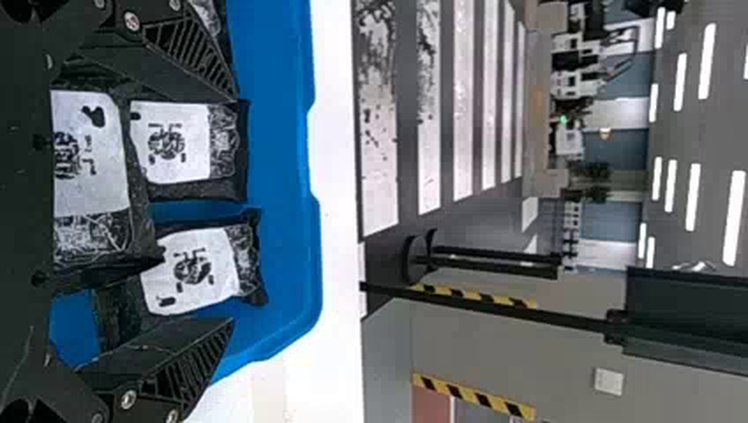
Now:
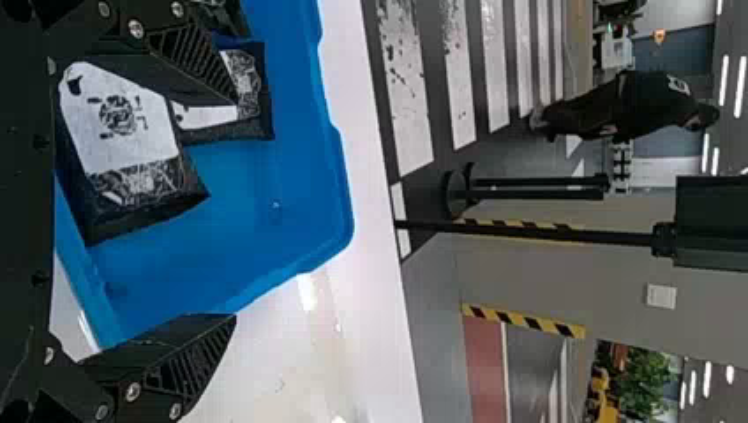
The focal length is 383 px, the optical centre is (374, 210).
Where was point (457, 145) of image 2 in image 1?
[422, 210]
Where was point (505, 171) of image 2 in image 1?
[464, 240]
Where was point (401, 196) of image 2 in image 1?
[362, 257]
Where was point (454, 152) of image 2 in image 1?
[418, 217]
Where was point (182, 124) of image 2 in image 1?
[145, 177]
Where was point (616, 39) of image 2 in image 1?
[569, 130]
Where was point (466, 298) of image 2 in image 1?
[418, 368]
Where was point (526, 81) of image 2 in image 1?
[490, 157]
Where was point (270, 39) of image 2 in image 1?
[257, 99]
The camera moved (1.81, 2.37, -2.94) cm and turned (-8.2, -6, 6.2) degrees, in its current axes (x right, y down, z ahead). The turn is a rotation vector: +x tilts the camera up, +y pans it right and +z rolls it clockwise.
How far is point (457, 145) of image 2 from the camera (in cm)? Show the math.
Match in image 1: (422, 210)
Lens distortion: small
With the camera's turn undone = (422, 210) rotated by (8.2, 6, -6.2) degrees = (461, 147)
Disparity in x = 461 - 457 = 4 px, too small to triangulate
Depth ≈ 262.5 cm
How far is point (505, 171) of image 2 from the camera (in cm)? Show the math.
Match in image 1: (464, 240)
Lens distortion: small
With the camera's turn undone = (464, 240) rotated by (8.2, 6, -6.2) degrees = (507, 173)
Disparity in x = 507 - 505 = 2 px, too small to triangulate
Depth ≈ 353.0 cm
